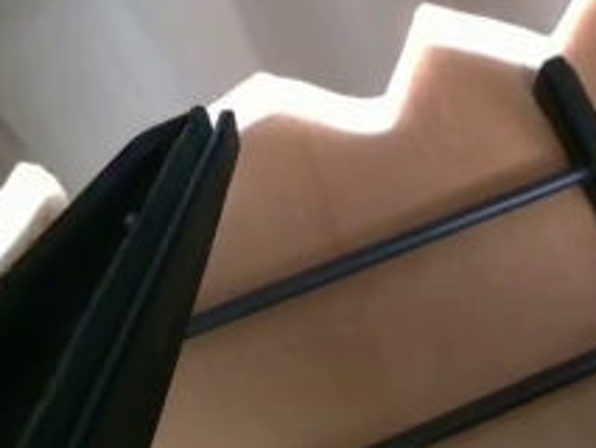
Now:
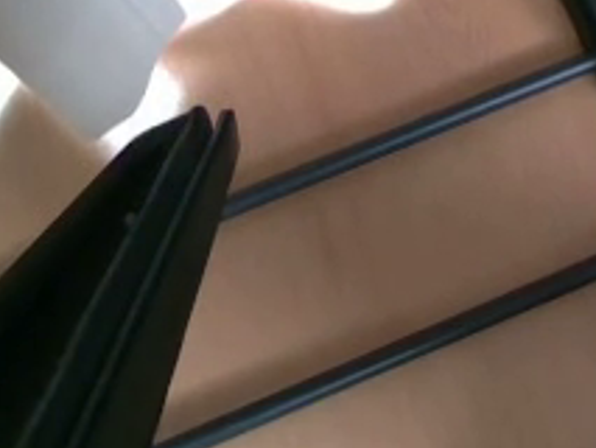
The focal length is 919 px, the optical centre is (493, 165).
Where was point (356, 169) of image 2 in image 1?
[358, 274]
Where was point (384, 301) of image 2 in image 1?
[382, 398]
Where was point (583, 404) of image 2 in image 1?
out of view
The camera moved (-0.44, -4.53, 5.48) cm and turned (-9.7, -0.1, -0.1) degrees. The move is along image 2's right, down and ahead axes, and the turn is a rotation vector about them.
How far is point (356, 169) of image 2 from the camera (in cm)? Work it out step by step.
Same point in image 1: (358, 274)
Lens distortion: small
Corrected for the turn = (358, 274) rotated by (9.7, 0.1, 0.1) degrees = (360, 118)
Disparity in y = 118 - 169 = -51 px
Pixels from centre = 118 - 165 = -47 px
Depth = (focal length * move down - pixels from centre * move ahead) / disparity = (919 * (-4.53) - (-47) * 5.48) / (-51) = (-4163.07 - (-257.56)) / (-51) = -3905.51 / (-51) = 76.6 cm
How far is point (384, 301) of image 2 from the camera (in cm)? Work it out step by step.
Same point in image 1: (382, 398)
Lens distortion: small
Corrected for the turn = (382, 398) rotated by (9.7, 0.1, 0.1) degrees = (386, 238)
Disparity in y = 238 - 301 = -63 px
Pixels from centre = 238 - 165 = 73 px
Depth = (focal length * move down - pixels from centre * move ahead) / disparity = (919 * (-4.53) - 73 * 5.48) / (-63) = (-4163.07 - 400.04) / (-63) = -4563.11 / (-63) = 72.4 cm
